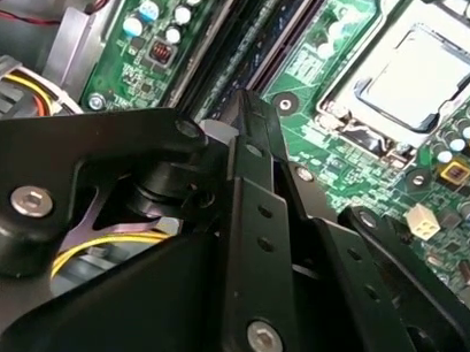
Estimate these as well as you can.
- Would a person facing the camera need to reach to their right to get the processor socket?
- no
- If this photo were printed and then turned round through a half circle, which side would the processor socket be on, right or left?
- left
